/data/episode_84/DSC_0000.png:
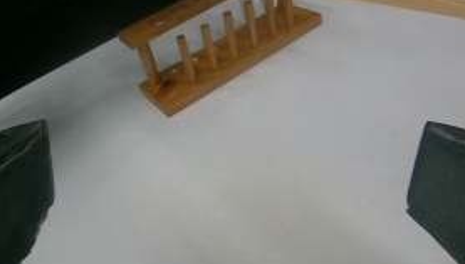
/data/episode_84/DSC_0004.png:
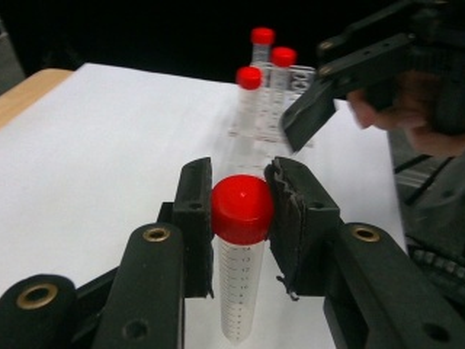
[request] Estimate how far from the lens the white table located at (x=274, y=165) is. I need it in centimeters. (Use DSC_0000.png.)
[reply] 32.0 cm
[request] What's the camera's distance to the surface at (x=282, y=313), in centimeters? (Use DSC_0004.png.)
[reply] 25.0 cm
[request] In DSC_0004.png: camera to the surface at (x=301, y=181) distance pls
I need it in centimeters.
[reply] 8.6 cm
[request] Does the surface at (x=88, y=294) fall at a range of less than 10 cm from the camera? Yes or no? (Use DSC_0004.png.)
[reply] Yes
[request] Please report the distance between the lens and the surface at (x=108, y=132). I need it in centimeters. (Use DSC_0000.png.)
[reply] 39.3 cm
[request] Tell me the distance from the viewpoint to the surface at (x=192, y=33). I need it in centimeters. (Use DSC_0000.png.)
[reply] 52.2 cm
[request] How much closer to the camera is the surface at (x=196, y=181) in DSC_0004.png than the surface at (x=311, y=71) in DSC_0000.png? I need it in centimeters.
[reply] 32.2 cm
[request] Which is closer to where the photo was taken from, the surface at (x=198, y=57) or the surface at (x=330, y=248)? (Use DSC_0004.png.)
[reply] The surface at (x=330, y=248)
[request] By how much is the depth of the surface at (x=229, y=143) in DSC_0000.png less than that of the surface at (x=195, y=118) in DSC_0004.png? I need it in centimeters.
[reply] 9.4 cm
